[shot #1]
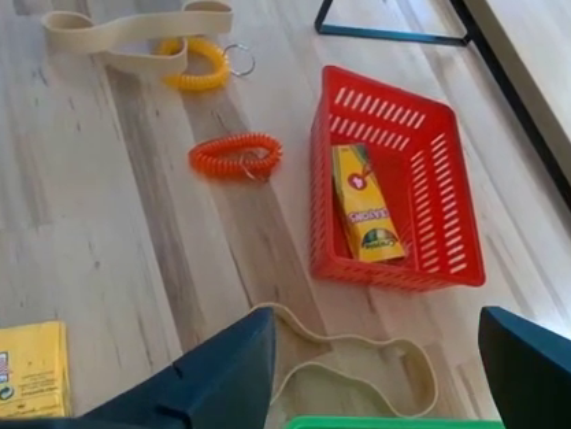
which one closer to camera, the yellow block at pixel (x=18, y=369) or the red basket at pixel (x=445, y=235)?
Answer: The yellow block
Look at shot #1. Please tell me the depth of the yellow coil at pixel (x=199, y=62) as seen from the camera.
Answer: 334 mm
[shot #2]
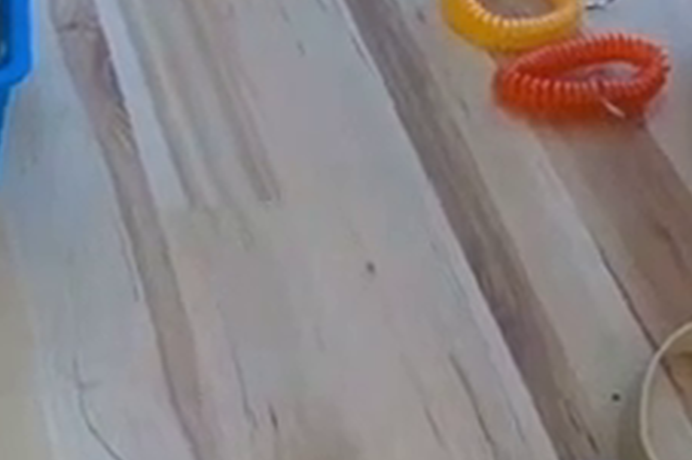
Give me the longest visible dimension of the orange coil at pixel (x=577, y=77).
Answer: 60 mm
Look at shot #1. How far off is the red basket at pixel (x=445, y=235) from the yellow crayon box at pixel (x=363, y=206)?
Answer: 64 mm
